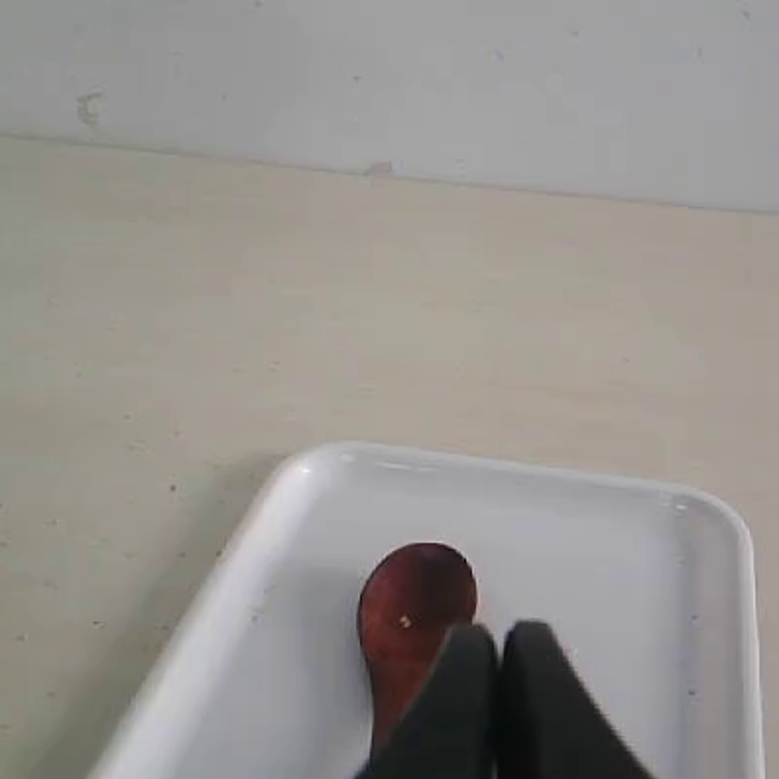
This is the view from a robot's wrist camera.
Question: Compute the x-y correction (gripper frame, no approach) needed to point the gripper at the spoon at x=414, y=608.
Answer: Move 0.032m left and 0.106m down.

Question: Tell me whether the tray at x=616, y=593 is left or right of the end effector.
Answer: It's right for the tray at x=616, y=593.

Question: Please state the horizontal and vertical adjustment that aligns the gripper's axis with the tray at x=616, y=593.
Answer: Shift 0.043m right and 0.118m down.

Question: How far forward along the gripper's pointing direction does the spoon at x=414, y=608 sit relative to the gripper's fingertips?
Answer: I'd say 0.197m.

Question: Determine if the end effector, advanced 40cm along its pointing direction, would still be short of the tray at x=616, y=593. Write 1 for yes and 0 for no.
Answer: 0

